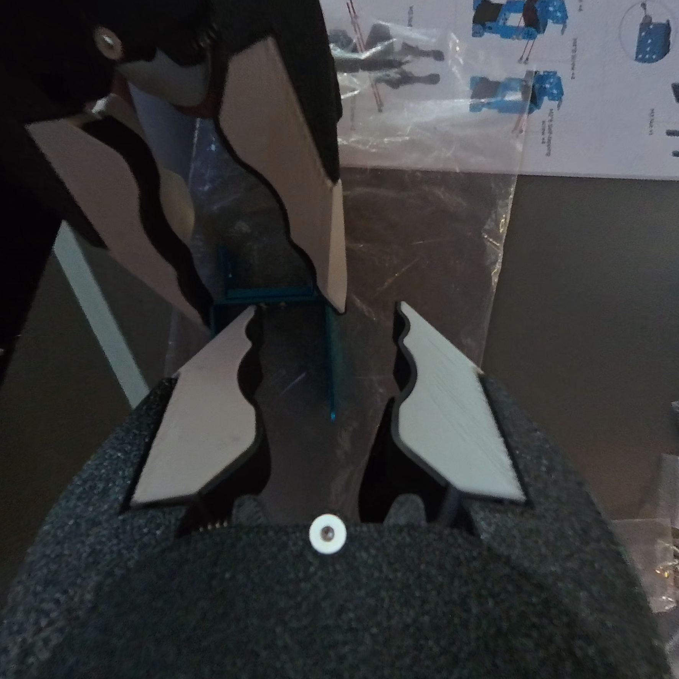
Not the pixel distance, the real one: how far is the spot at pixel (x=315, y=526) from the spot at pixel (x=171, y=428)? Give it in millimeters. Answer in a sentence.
The direct distance between the spot at pixel (x=315, y=526) and the spot at pixel (x=171, y=428) works out to 42 mm.
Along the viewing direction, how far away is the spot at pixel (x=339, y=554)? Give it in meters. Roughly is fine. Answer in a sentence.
In camera coordinates, the spot at pixel (x=339, y=554) has a depth of 0.05 m.
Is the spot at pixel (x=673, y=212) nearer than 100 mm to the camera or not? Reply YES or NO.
NO
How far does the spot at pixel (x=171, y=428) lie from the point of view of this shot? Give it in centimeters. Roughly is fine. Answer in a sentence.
The range from the camera to the spot at pixel (x=171, y=428) is 7 cm.
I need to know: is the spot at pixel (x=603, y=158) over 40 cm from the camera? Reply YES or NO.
NO
